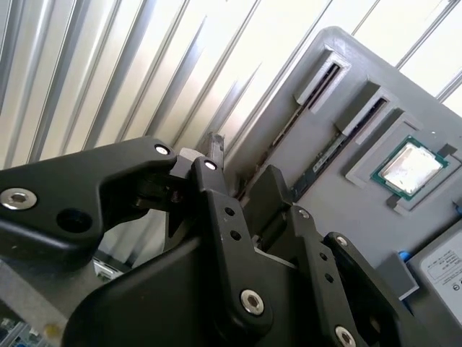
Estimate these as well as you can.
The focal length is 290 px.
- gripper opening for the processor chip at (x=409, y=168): 0.04 m
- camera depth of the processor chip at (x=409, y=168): 0.20 m
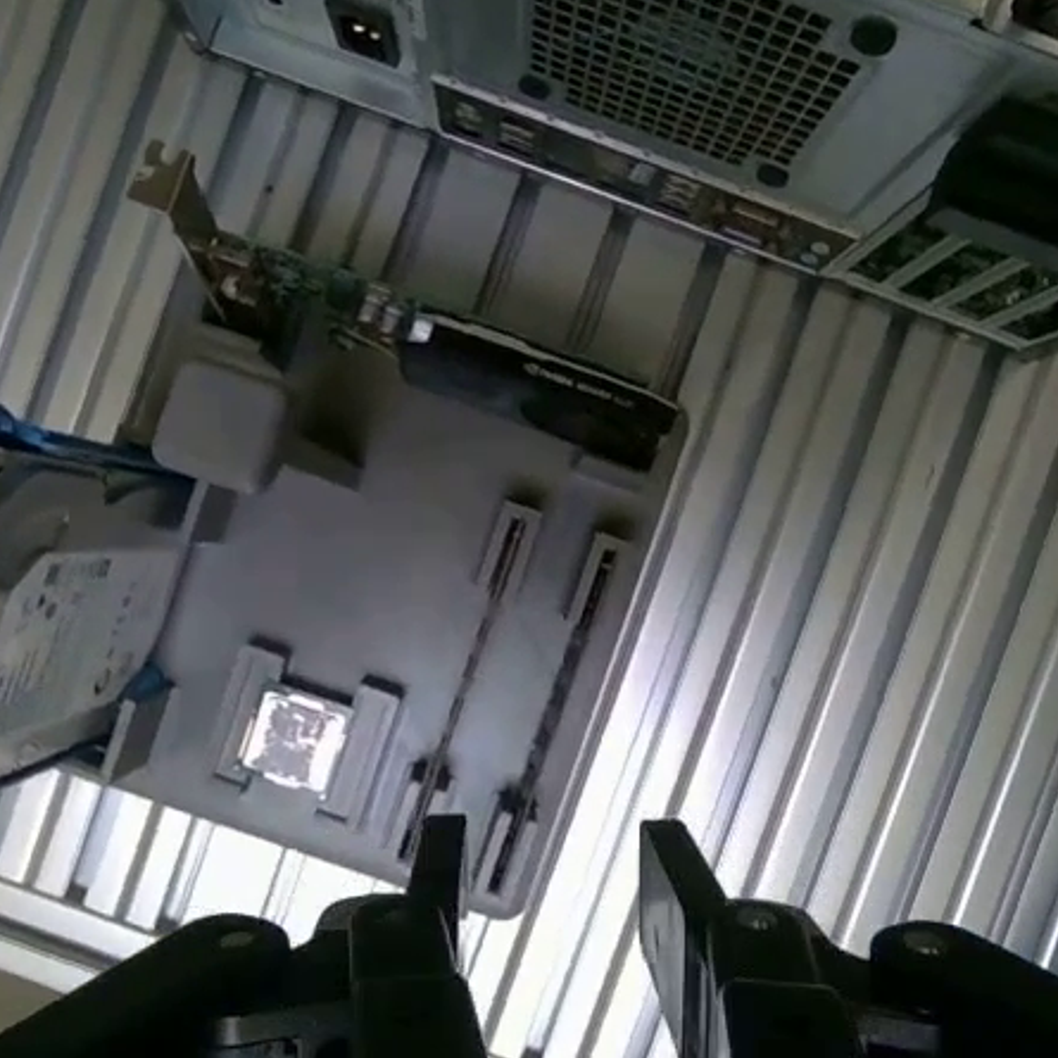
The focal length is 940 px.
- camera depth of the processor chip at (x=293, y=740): 0.36 m
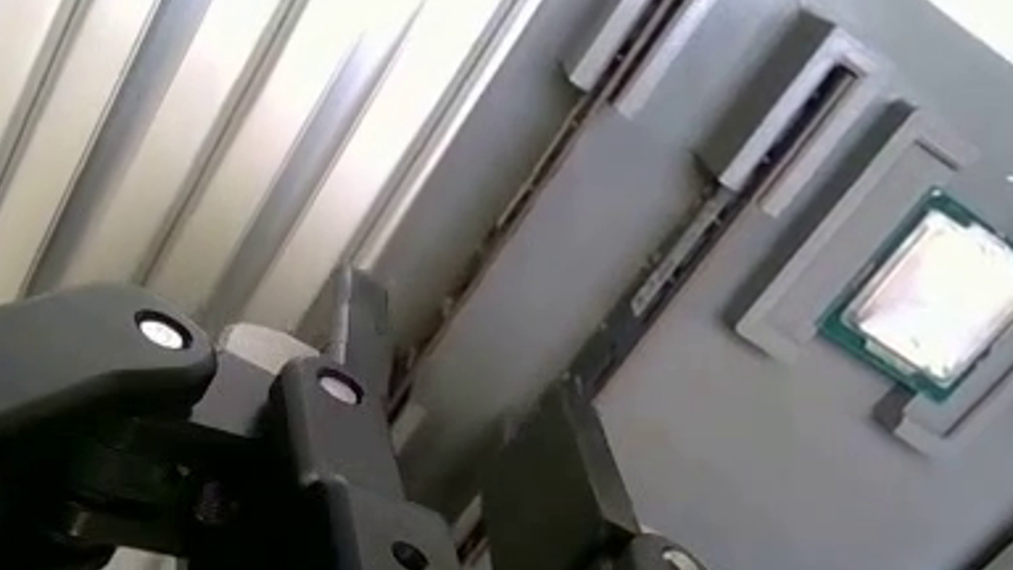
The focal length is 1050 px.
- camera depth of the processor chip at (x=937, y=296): 0.22 m
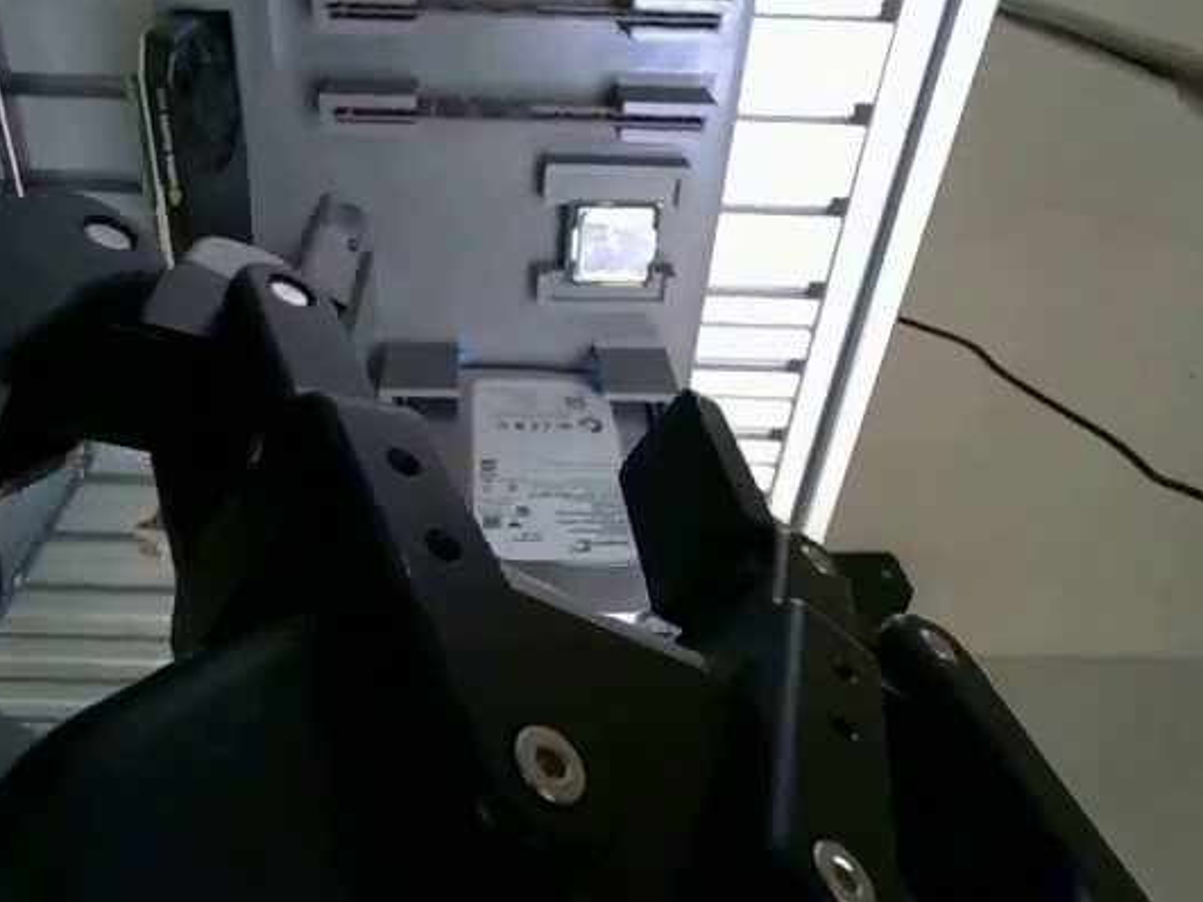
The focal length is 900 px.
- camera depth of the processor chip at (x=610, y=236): 0.36 m
